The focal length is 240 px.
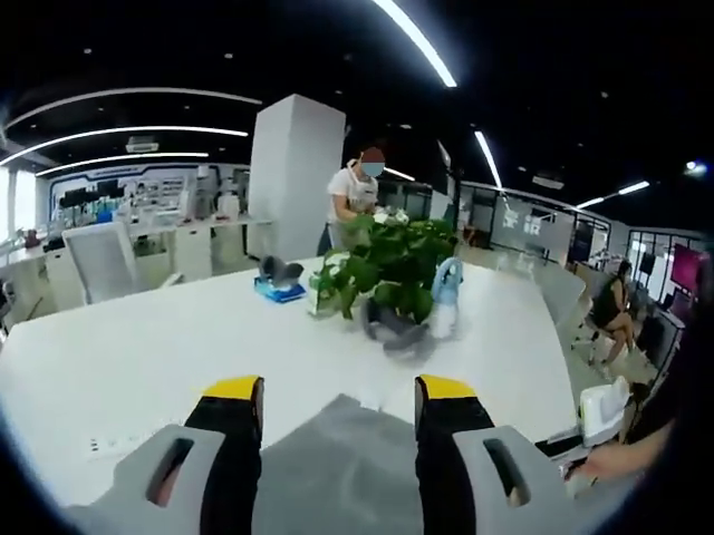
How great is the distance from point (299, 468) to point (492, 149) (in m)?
5.466

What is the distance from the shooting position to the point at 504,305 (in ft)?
2.652

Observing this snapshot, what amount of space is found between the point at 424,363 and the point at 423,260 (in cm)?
22.9

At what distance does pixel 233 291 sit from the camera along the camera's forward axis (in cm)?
72.4

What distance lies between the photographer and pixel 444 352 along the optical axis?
1.663ft

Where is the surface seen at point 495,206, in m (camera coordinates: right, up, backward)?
(4.149, 1.806, -5.535)

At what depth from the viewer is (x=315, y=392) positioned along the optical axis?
0.366 meters

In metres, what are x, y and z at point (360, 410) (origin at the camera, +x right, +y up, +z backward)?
(0.021, -0.226, -0.336)

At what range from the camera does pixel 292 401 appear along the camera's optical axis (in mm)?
339

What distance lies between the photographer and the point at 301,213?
10.314 ft

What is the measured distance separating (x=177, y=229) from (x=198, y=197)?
0.959 m

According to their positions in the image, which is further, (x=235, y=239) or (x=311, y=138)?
(x=235, y=239)

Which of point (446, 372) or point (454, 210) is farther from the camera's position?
point (454, 210)

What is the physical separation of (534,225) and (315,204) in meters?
5.728

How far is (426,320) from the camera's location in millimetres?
566

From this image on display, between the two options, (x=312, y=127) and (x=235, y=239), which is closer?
(x=312, y=127)

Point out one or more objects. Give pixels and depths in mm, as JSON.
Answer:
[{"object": "leafy potted plant", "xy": [384, 268], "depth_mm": 535}]

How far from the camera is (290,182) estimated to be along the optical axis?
2.917 m
